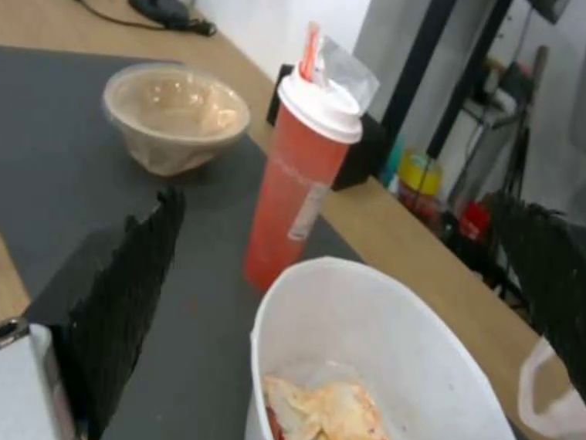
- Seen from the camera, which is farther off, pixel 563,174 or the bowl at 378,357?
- Pixel 563,174.
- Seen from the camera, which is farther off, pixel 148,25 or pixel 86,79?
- Pixel 148,25.
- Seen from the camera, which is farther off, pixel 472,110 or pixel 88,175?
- Pixel 472,110.
